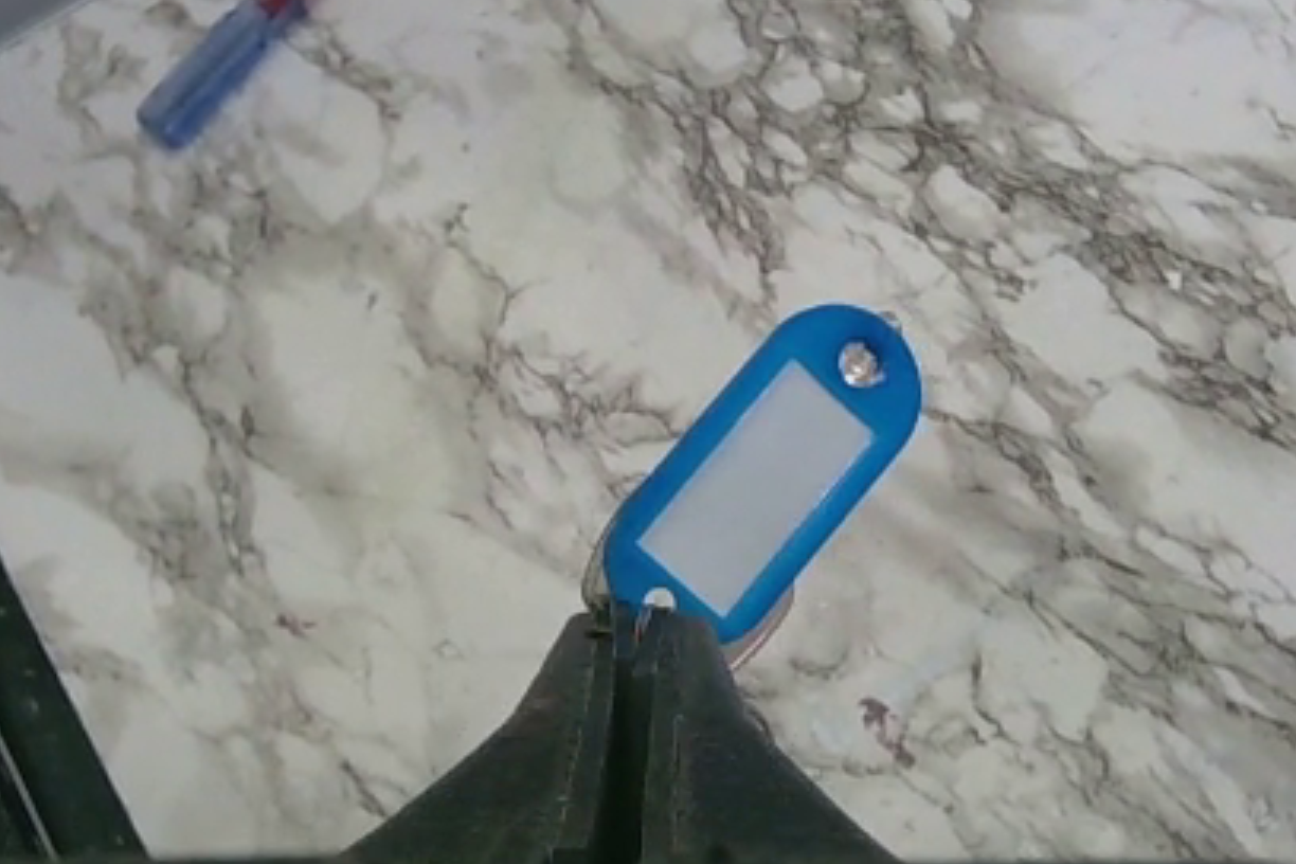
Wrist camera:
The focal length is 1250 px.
### How long is it, the blue oblong tag @ [795, 443]?
approximately 4.3 centimeters

### From this vantage point, how far off is the blue oblong tag @ [795, 443]?
approximately 15.2 centimeters

### Find the true width of the blue oblong tag @ [795, 443].
approximately 2.1 centimeters

